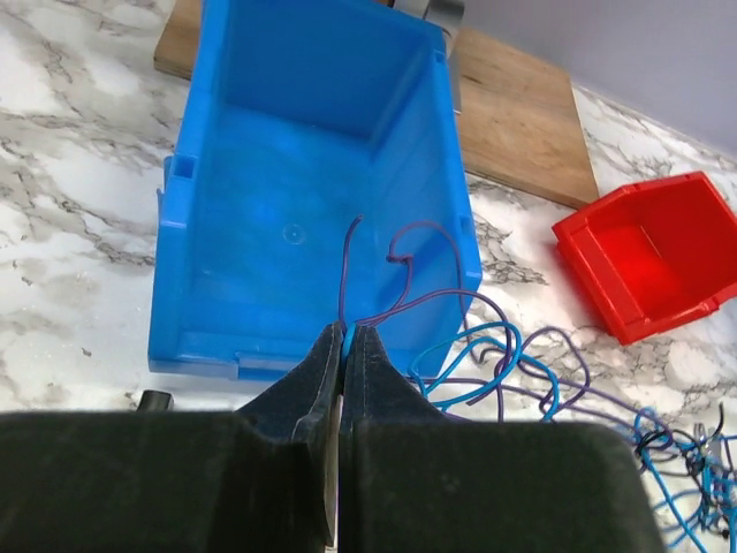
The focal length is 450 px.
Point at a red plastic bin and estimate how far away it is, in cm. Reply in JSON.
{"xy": [651, 250], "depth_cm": 48.4}
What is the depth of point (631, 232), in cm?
48.4
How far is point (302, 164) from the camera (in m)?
0.356
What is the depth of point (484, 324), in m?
0.358
